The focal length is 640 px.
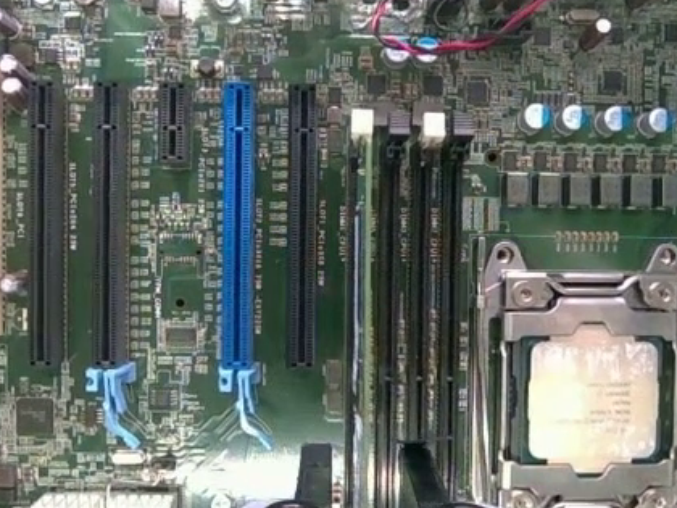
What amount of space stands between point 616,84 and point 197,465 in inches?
7.46

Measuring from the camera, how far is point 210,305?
0.686 ft

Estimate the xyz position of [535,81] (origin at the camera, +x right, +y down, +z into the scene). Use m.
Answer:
(0.066, -0.058, 0.213)

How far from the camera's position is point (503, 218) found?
0.213m

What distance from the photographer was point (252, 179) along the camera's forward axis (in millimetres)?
203

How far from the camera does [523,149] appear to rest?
213mm

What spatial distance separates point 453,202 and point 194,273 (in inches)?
3.49

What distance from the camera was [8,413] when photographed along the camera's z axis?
0.678ft

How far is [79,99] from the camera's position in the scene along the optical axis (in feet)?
0.680

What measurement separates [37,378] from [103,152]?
0.254 feet

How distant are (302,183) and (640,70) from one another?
12.1cm

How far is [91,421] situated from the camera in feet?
0.681

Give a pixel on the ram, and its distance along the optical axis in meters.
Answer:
(373,323), 0.209 meters

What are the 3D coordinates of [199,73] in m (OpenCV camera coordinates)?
(-0.045, -0.059, 0.208)

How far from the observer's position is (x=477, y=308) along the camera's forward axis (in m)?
0.210

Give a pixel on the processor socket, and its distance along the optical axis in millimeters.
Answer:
[597, 399], 207 millimeters
